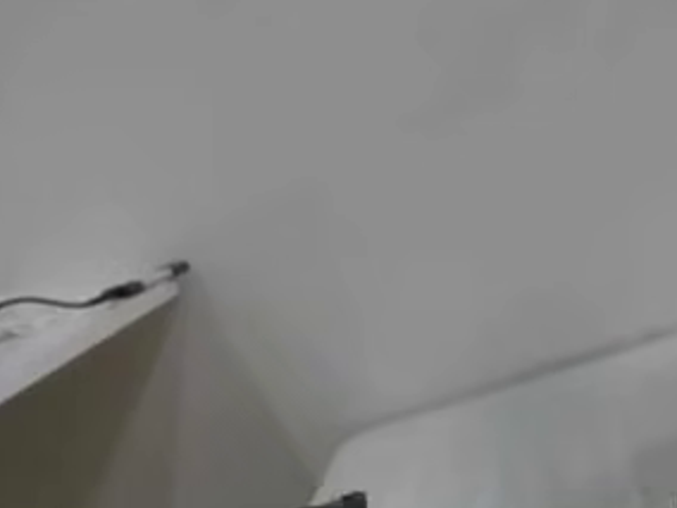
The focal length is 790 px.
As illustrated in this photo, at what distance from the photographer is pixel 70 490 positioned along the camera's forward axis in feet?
2.91

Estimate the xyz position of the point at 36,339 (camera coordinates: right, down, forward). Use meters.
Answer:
(-0.238, 0.071, 0.681)

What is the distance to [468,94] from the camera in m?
0.70

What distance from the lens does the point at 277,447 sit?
823mm

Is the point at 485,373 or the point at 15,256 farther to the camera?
the point at 15,256

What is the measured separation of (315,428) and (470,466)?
23.2cm

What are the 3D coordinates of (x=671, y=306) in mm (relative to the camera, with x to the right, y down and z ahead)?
(315, 48, 700)

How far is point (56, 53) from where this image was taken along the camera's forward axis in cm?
79.0

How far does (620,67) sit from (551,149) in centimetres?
9.2

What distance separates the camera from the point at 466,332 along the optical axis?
0.75 m

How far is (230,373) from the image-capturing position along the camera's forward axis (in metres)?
0.82

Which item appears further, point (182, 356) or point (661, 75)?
point (182, 356)

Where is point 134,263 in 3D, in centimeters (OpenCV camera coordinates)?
(-19.3, 1.2, 81.6)

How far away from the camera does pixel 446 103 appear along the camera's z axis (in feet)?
2.34

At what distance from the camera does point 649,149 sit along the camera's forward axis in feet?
2.22

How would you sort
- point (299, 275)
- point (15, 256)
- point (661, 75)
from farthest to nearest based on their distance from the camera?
point (15, 256) → point (299, 275) → point (661, 75)

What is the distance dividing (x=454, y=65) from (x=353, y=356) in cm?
29.3

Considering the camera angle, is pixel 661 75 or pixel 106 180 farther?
pixel 106 180

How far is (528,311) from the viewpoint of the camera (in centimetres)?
73.4

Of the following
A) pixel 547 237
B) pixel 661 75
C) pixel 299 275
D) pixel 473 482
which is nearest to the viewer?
pixel 473 482

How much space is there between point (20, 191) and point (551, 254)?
515mm

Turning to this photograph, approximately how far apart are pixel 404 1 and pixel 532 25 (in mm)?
114

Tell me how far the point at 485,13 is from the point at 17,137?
456mm
